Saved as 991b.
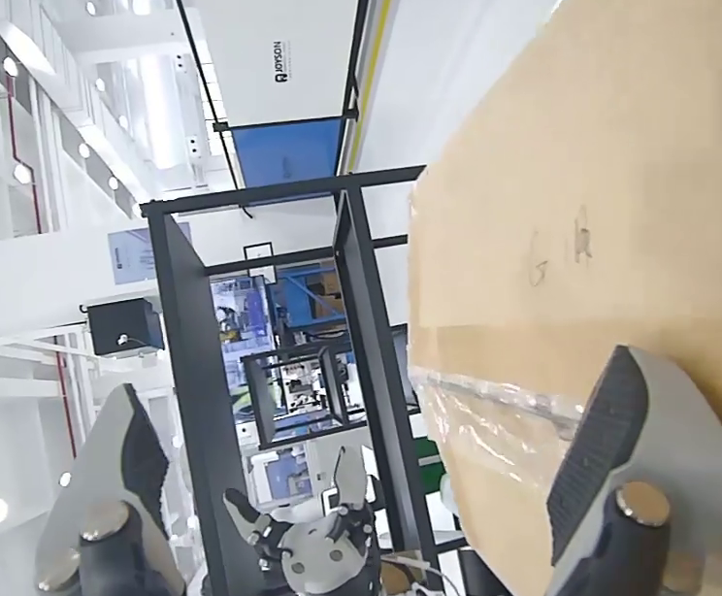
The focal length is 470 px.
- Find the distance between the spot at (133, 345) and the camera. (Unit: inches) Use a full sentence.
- Measured from the camera, the spot at (133, 345) is 136 in away.
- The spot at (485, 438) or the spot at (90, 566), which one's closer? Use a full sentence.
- Checking the spot at (90, 566) against the spot at (485, 438), the one with less depth is the spot at (90, 566).
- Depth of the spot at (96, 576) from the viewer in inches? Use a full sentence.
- The spot at (96, 576) lies at roughly 3 in from the camera.
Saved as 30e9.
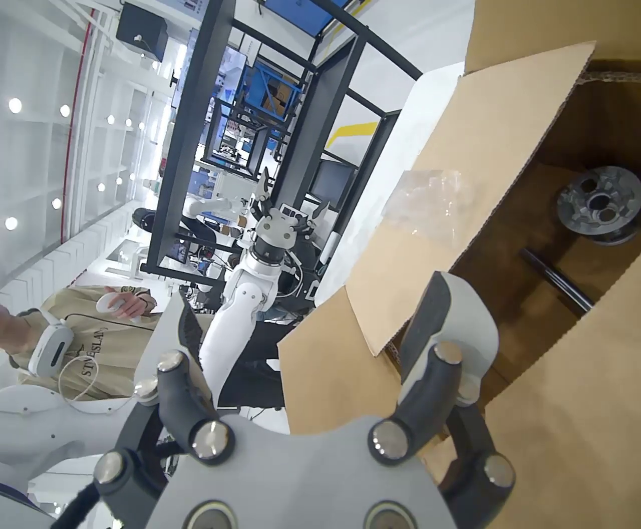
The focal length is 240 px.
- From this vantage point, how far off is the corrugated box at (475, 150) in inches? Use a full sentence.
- Measured from the camera, the corrugated box at (475, 150) is 7 in away.
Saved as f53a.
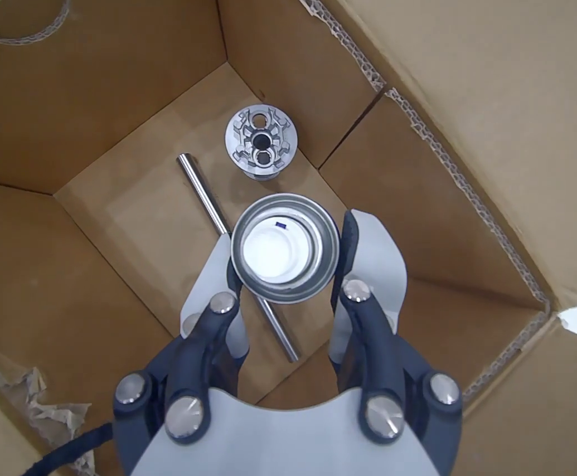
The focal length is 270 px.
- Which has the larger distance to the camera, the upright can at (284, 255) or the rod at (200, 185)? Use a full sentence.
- Between the upright can at (284, 255) and the rod at (200, 185), the greater distance from the camera belongs to the rod.
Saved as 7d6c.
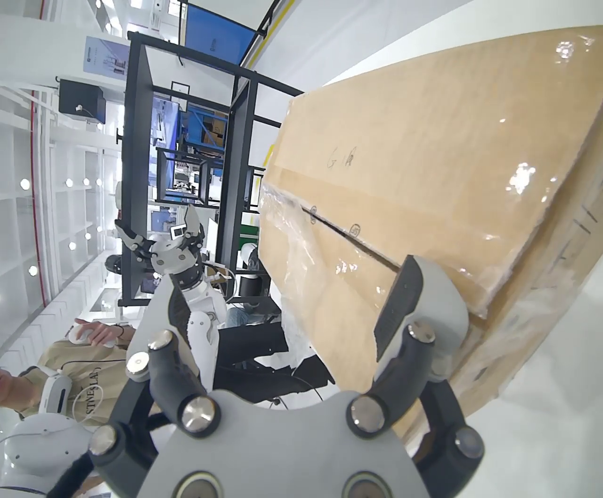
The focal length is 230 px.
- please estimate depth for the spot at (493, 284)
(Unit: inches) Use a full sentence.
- From the lens, the spot at (493, 284) is about 3 in away.
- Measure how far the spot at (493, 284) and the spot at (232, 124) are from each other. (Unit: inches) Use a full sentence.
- The 3D distance between the spot at (493, 284) and the spot at (232, 124) comes to 41 in.
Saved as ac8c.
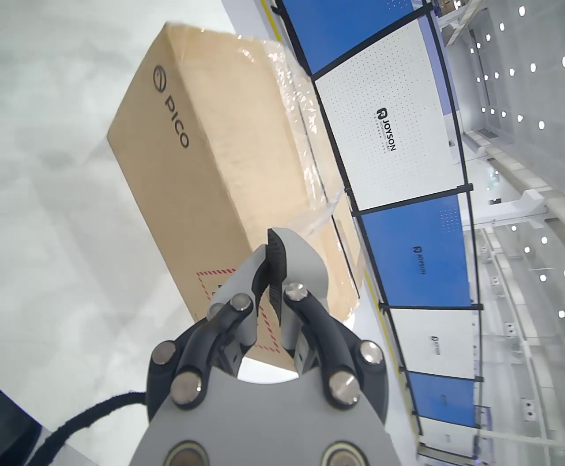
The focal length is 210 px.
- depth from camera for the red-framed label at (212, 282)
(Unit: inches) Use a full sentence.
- The distance from the camera to the red-framed label at (212, 282) is 9 in.
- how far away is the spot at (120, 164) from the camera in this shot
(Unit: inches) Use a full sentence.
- The spot at (120, 164) lies at roughly 10 in from the camera.
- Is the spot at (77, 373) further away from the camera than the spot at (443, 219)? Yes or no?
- no
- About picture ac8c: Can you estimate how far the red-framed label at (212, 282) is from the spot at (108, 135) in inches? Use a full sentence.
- The direct distance between the spot at (108, 135) and the red-framed label at (212, 282) works out to 9 in.
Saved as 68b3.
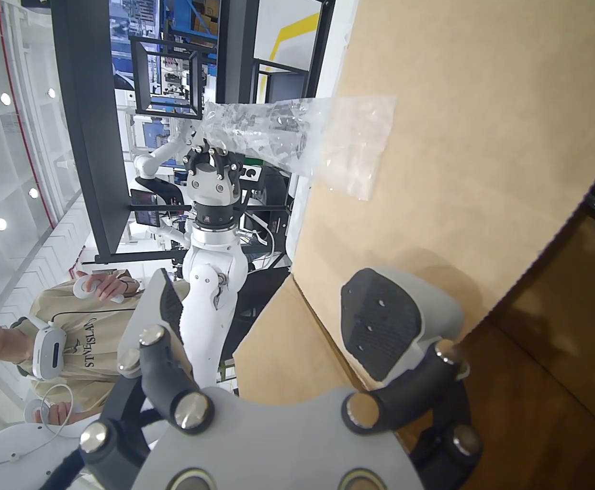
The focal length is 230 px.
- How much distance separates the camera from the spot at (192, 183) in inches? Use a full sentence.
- The depth at the spot at (192, 183) is 13 in.
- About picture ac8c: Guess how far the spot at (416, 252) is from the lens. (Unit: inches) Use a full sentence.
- Looking through the camera, the spot at (416, 252) is about 96 in away.
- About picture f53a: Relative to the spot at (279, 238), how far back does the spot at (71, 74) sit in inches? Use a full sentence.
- Relative to the spot at (279, 238), the spot at (71, 74) is further back by 3 in.
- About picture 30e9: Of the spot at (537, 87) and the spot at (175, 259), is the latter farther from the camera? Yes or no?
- yes
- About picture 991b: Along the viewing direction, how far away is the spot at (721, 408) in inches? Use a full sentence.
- The range from the camera to the spot at (721, 408) is 3 in.
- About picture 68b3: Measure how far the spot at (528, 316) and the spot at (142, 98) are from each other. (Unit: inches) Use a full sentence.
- Taking depth into account, the spot at (528, 316) and the spot at (142, 98) are 60 in apart.
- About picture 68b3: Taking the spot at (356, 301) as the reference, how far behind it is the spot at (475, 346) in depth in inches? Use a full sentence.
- Seen from the camera, the spot at (475, 346) lies further off than the spot at (356, 301) by about 3 in.
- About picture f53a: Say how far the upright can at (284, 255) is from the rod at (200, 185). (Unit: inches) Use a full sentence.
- Measured in 3D, the distance from the upright can at (284, 255) to the rod at (200, 185) is 7 in.
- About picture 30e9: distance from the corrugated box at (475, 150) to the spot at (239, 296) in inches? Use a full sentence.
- Going straight from the corrugated box at (475, 150) to the spot at (239, 296) covers 17 in.
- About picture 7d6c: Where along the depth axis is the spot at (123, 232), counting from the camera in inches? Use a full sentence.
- The spot at (123, 232) appears at a camera distance of 15 in.
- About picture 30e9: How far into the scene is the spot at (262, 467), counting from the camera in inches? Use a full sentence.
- The depth at the spot at (262, 467) is 2 in.
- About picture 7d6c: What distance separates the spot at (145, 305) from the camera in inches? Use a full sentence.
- The spot at (145, 305) lies at roughly 28 in from the camera.
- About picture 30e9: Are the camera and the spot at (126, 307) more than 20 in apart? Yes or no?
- yes
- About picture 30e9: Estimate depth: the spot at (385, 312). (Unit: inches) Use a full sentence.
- The distance between the lens and the spot at (385, 312) is 8 in.
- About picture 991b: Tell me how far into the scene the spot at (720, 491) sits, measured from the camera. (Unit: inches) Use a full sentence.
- The distance between the lens and the spot at (720, 491) is 3 in.
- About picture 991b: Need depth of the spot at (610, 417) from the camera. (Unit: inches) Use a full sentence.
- The spot at (610, 417) is at a depth of 3 in.
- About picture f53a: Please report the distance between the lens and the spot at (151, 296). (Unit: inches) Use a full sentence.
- The spot at (151, 296) has a depth from the camera of 10 in.
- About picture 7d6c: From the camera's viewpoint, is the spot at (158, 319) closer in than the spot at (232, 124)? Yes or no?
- yes
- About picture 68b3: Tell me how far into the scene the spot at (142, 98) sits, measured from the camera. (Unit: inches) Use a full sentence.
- Along the camera's viewing axis, the spot at (142, 98) is 42 in out.
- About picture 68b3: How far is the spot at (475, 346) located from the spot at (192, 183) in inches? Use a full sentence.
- The spot at (192, 183) lies at a distance from the spot at (475, 346) of about 14 in.
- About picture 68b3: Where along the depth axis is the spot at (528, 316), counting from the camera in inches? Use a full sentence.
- The spot at (528, 316) appears at a camera distance of 7 in.
